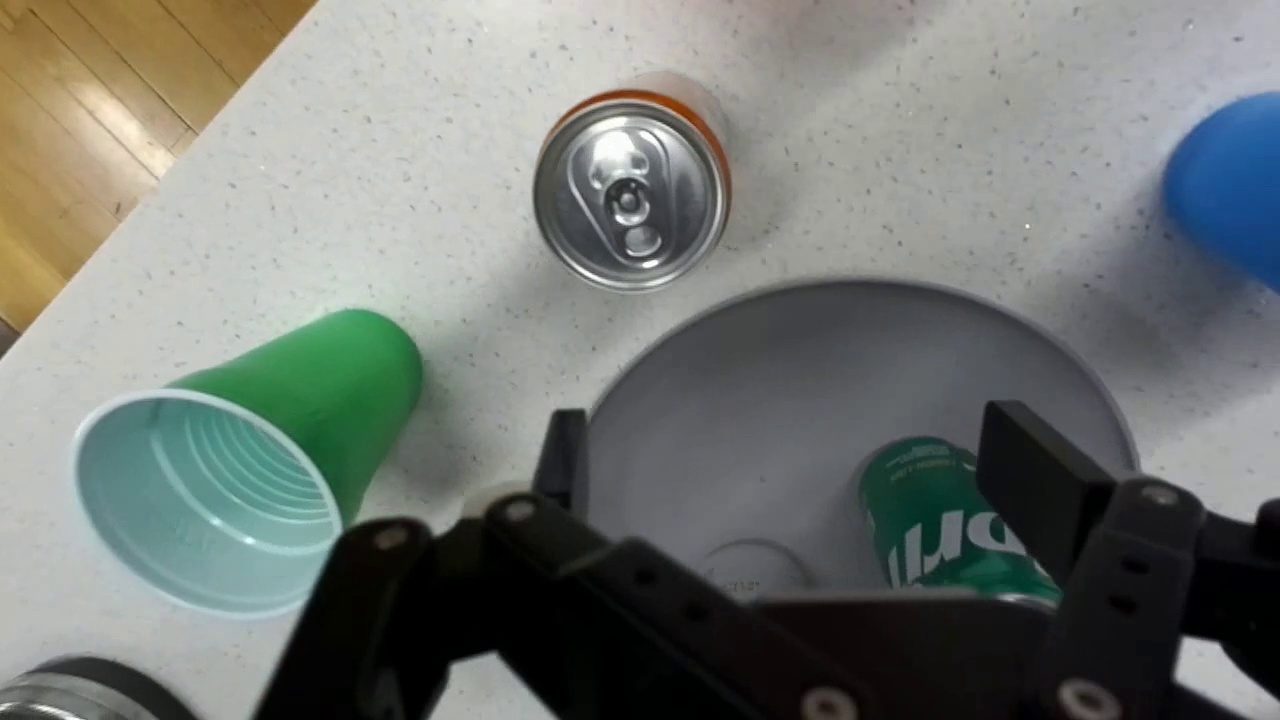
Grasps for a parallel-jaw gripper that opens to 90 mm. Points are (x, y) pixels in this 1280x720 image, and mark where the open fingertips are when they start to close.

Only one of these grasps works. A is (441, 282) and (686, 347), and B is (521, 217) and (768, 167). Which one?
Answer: B

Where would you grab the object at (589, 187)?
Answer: [[531, 109], [741, 254]]

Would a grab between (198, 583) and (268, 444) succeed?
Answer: Yes

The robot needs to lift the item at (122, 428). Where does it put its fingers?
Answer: [[158, 382], [370, 504]]

